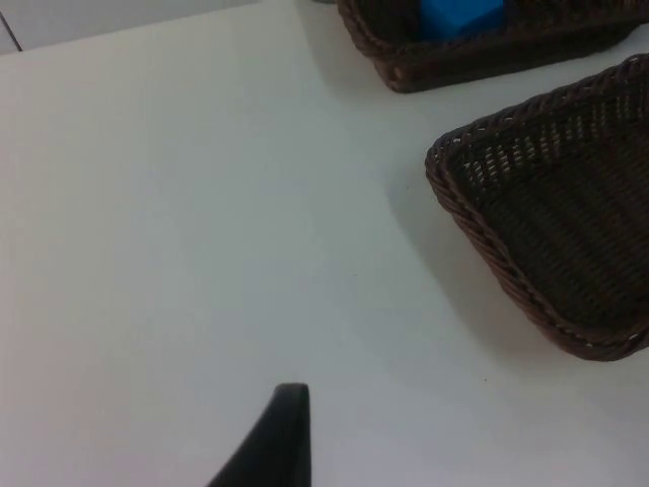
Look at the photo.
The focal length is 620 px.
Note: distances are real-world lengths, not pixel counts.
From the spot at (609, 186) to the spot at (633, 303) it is 10.3 cm.
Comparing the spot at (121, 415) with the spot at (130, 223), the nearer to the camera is the spot at (121, 415).
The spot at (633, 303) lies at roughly 43.5 cm from the camera.
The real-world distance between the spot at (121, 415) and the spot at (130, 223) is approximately 15.7 cm.
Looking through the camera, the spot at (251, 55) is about 59.8 cm away.
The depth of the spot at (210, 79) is 58.3 cm.
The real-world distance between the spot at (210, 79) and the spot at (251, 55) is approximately 4.9 cm.
